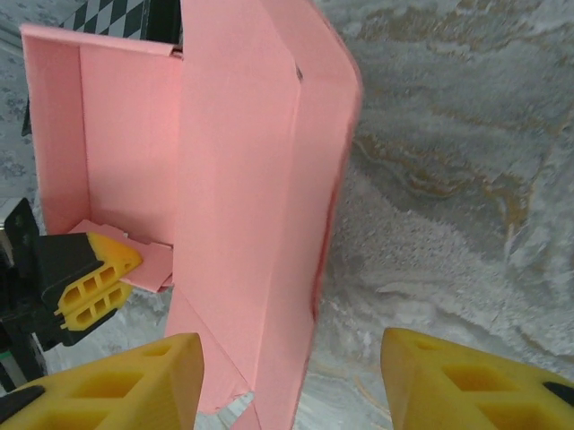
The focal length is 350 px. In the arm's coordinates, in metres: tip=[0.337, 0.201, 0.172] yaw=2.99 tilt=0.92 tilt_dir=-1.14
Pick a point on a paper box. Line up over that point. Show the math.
Paper box: at (208, 151)
Going straight down, the gripper lands at: (438, 327)
Error right in the picture ≈ -0.066 m
Error up in the picture ≈ 0.087 m
Picture right, in the arm's axes = (cos(yaw), sin(yaw)) = (cos(2.99), sin(2.99)) = (-0.989, 0.151)
Picture up, in the arm's axes = (-sin(yaw), cos(yaw)) = (-0.151, -0.989)
Move = error right × picture right + error up × picture up = -0.066 × (-0.989, 0.151) + 0.087 × (-0.151, -0.989) = (0.052, -0.096) m
Target = tip + move = (0.337, 0.201) + (0.052, -0.096) = (0.389, 0.105) m
Length of the move = √(0.052² + (-0.096)²) = 0.109 m
Lined up to begin with (within 0.02 m)? 0.109 ≥ 0.02, so no
